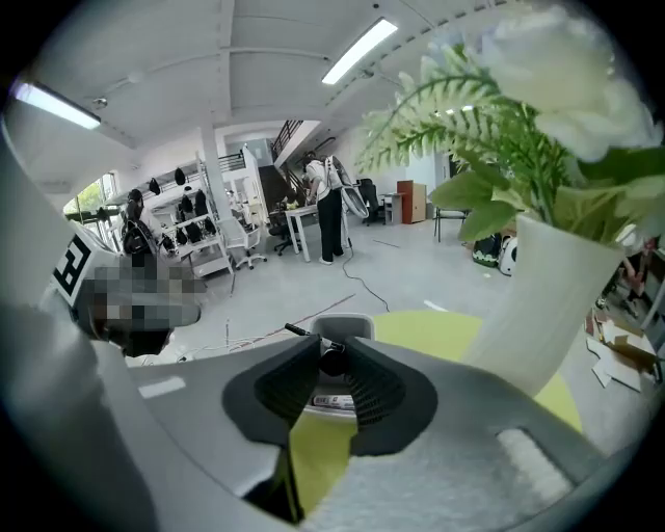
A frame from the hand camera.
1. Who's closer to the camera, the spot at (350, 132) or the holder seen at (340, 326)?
The holder seen at (340, 326)
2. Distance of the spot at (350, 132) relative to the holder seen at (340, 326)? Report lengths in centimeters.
Approx. 498.6 cm
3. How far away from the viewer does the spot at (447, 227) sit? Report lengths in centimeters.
Approx. 277.7 cm
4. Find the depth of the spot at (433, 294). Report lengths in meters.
Approx. 1.235 m
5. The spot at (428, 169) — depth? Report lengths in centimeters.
Approx. 329.1 cm
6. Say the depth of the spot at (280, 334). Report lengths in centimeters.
Approx. 111.3 cm
